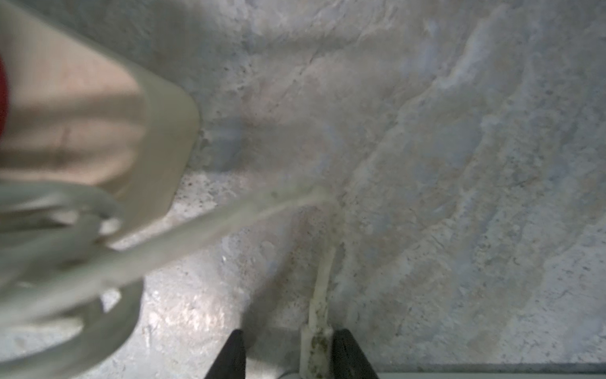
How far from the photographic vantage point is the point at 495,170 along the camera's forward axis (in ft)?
0.303

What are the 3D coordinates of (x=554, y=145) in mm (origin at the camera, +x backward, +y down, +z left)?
(-92, -13, -81)

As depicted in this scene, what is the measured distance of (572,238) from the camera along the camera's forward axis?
0.096 metres

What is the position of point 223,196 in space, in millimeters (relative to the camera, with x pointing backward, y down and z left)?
(-90, 2, 27)

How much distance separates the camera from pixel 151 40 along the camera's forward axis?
0.274 ft

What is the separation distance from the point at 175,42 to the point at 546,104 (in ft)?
0.391

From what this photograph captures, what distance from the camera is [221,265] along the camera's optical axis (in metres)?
0.093

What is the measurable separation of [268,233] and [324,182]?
0.083 ft

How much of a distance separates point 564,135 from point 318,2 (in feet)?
0.288

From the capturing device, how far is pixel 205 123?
8.7 cm

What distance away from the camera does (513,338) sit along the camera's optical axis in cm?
10.0

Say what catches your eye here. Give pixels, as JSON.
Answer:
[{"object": "white cable", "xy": [326, 272]}]

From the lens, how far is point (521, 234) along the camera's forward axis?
0.096 meters

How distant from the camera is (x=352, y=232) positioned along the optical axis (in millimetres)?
93

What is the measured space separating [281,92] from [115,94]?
0.047 m
